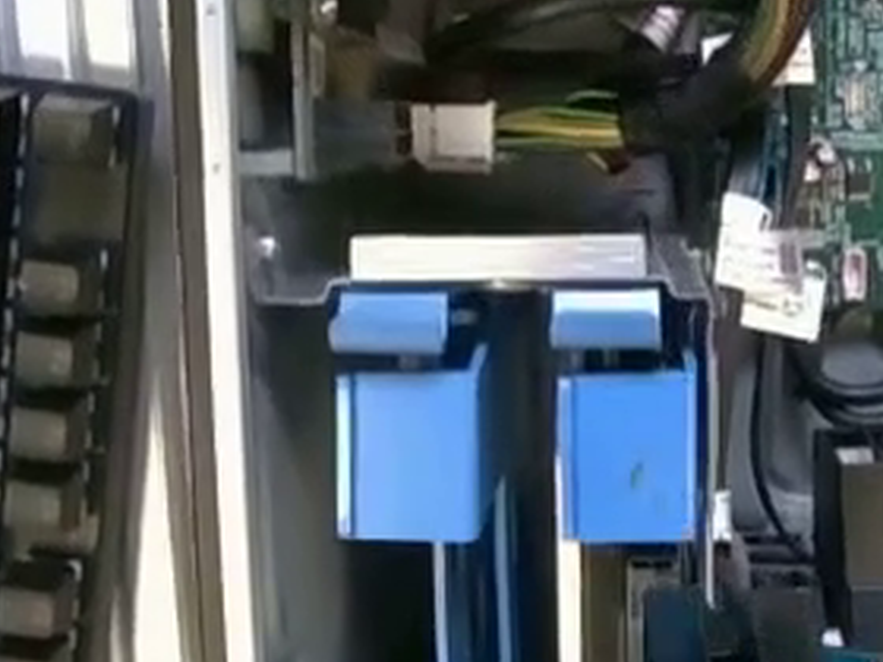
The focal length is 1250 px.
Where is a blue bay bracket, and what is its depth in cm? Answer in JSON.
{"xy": [625, 389], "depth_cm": 18.9}
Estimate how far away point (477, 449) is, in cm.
19.2
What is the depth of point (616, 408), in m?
0.189
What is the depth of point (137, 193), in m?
0.335
